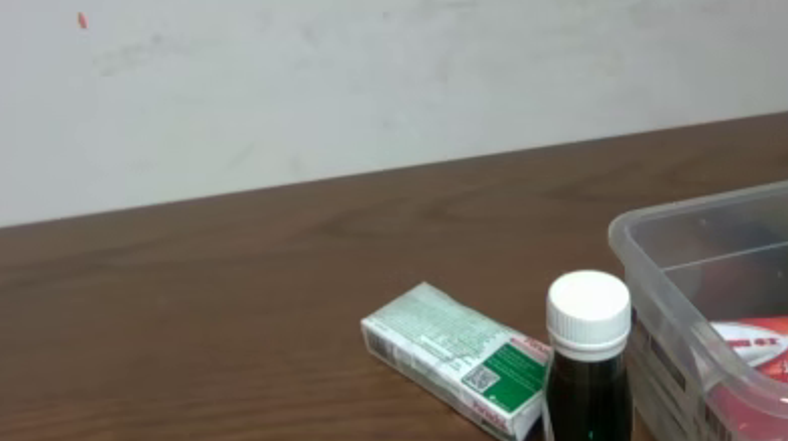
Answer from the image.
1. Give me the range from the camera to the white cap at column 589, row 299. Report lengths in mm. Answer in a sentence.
The camera is separated from the white cap at column 589, row 299 by 229 millimeters.
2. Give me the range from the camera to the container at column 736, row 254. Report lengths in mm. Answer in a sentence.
The camera is separated from the container at column 736, row 254 by 330 millimeters.
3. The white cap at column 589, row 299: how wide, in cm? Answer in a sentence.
In reality, the white cap at column 589, row 299 is 3 centimeters wide.
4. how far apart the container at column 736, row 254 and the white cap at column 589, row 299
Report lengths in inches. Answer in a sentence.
distance from the container at column 736, row 254 to the white cap at column 589, row 299 is roughly 6 inches
